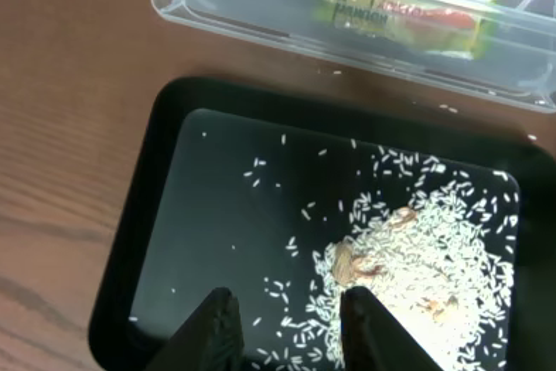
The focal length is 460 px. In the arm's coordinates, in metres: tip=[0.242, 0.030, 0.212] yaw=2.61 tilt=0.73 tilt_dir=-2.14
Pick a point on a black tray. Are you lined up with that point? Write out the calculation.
Black tray: pixel (222, 223)
Going straight down, the gripper lands at: (270, 286)
Error right in the picture ~ -0.034 m
Error up in the picture ~ 0.042 m
Picture right, in the arm's axes = (cos(yaw), sin(yaw)) = (cos(2.61), sin(2.61)) = (-0.862, 0.507)
Picture up, in the arm's axes = (-sin(yaw), cos(yaw)) = (-0.507, -0.862)
Move = error right * picture right + error up * picture up = -0.034 * (-0.862, 0.507) + 0.042 * (-0.507, -0.862) = (0.008, -0.053) m
Goal = tip + move = (0.242, 0.030) + (0.008, -0.053) = (0.250, -0.023) m
Distance to move = sqrt(0.008**2 + (-0.053)**2) = 0.054 m
Lined up (within 0.02 m)? 0.054 >= 0.02, so no
